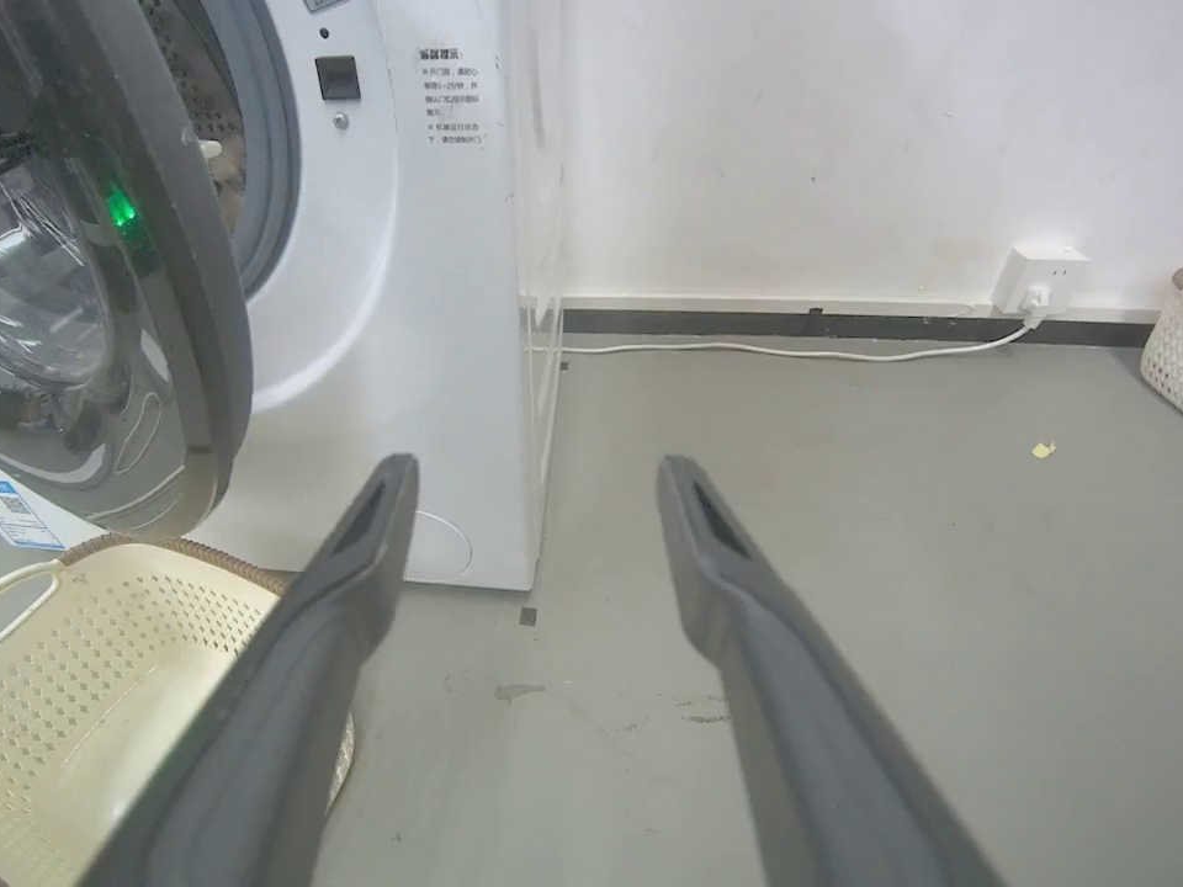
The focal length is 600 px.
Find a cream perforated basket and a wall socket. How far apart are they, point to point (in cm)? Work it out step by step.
Cream perforated basket: at (33, 731), depth ≈ 49.5 cm
Wall socket: at (1046, 269), depth ≈ 83.0 cm
Gap in the image plane ≈ 126.7 cm
Depth gap = 83.0 - 49.5 = 33.5 cm
Straight-line distance = √(gap in the image plane² + depth gap²) = √(126.7² + 33.5²) = 131.1 cm
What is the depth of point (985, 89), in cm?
72.8
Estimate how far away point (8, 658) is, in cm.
47.1
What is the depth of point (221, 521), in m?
0.587
